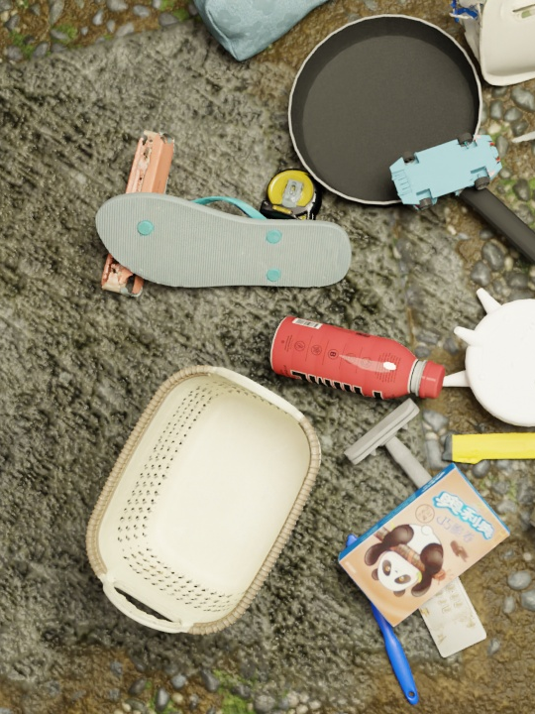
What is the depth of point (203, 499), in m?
0.84
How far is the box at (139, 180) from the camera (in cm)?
100.2
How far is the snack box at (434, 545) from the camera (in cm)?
90.7
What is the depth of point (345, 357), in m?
0.90
